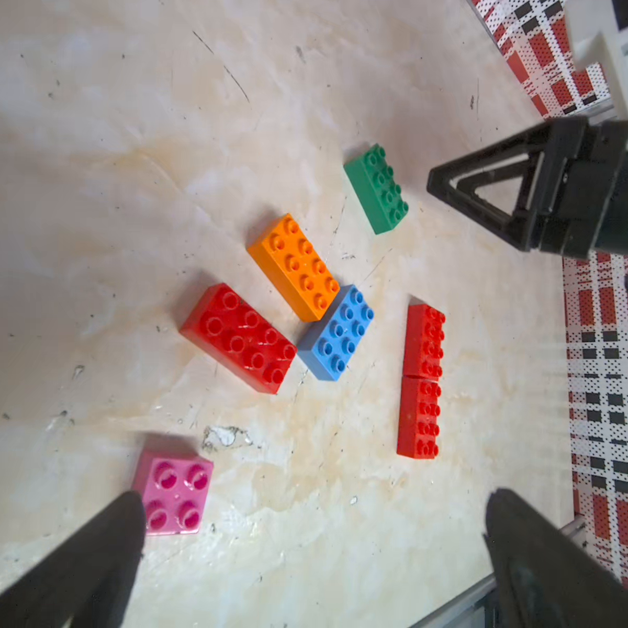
Question: Q: fingertip offset to the green brick at <370, 175> in gripper frame?
a) 48 millimetres to the right; 49 millimetres down; 247 millimetres forward
b) 48 millimetres to the left; 49 millimetres down; 247 millimetres forward
c) 48 millimetres to the right; 49 millimetres up; 247 millimetres forward
d) 48 millimetres to the left; 49 millimetres up; 247 millimetres forward
Answer: c) 48 millimetres to the right; 49 millimetres up; 247 millimetres forward

Question: With a tolerance of 11 millimetres, is the gripper pointed at the orange brick at <283, 254>?
a) No
b) Yes
Answer: a) No

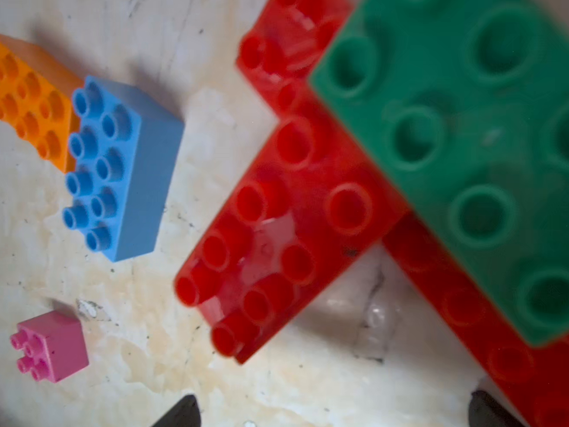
Question: Q: fingertip offset to the blue brick at <122, 146> in gripper frame?
a) 81 millimetres to the left; 71 millimetres up; 53 millimetres forward
b) 81 millimetres to the right; 71 millimetres down; 53 millimetres forward
c) 81 millimetres to the right; 71 millimetres up; 53 millimetres forward
d) 81 millimetres to the left; 71 millimetres down; 53 millimetres forward
Answer: a) 81 millimetres to the left; 71 millimetres up; 53 millimetres forward

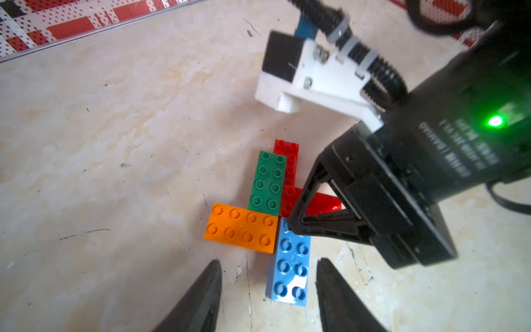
Question: Q: fingertip offset to the blue brick at <286, 287> in gripper frame?
a) 15 millimetres to the right; 63 millimetres up; 30 millimetres forward
b) 15 millimetres to the right; 63 millimetres down; 30 millimetres forward
Answer: b) 15 millimetres to the right; 63 millimetres down; 30 millimetres forward

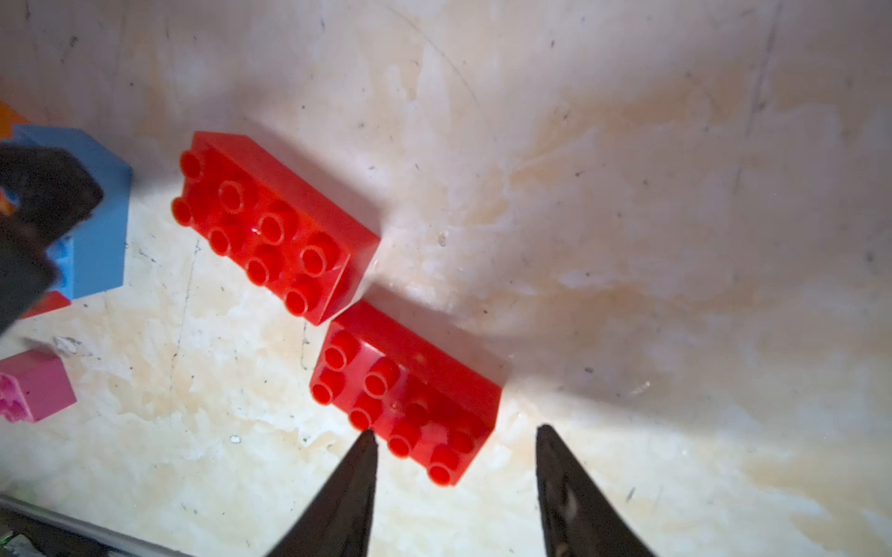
Question: Q: fingertip offset to the blue brick at <88, 254> in gripper frame?
a) 164 millimetres to the right; 32 millimetres up; 66 millimetres forward
b) 164 millimetres to the left; 32 millimetres up; 66 millimetres forward
c) 164 millimetres to the right; 32 millimetres down; 66 millimetres forward
d) 164 millimetres to the left; 32 millimetres down; 66 millimetres forward
Answer: b) 164 millimetres to the left; 32 millimetres up; 66 millimetres forward

